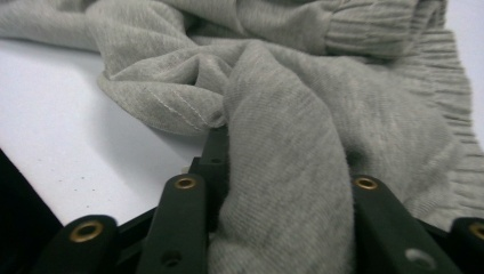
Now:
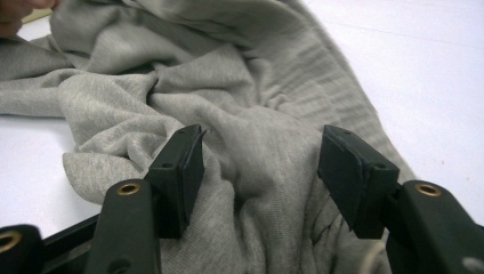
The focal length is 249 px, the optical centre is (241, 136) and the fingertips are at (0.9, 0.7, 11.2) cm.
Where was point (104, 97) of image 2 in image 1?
[145, 27]
